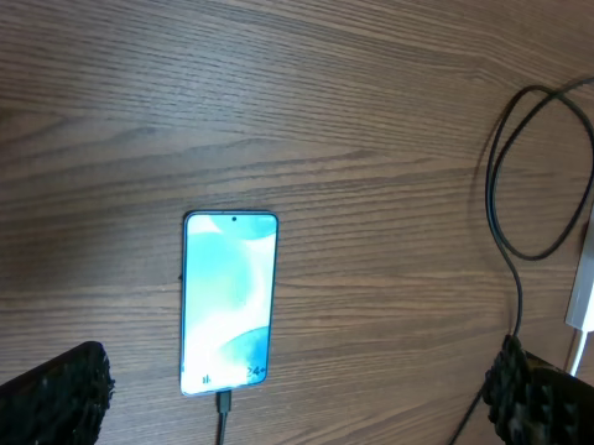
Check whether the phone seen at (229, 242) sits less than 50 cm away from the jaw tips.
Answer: yes
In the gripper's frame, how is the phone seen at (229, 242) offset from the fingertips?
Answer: 6.1 cm left; 8.2 cm down; 20.9 cm forward
